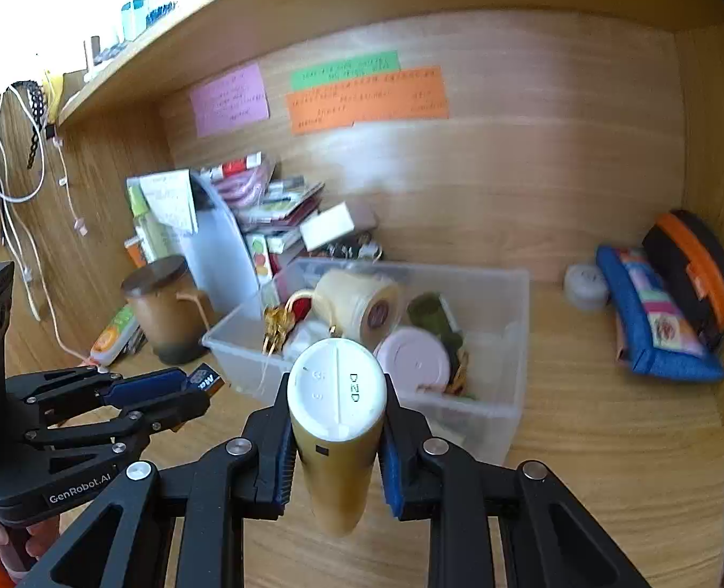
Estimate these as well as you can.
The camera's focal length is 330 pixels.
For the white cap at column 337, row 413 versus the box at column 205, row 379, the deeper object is the box.
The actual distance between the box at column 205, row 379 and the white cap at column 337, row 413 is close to 14 centimetres.
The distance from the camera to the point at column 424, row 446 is 8 centimetres.
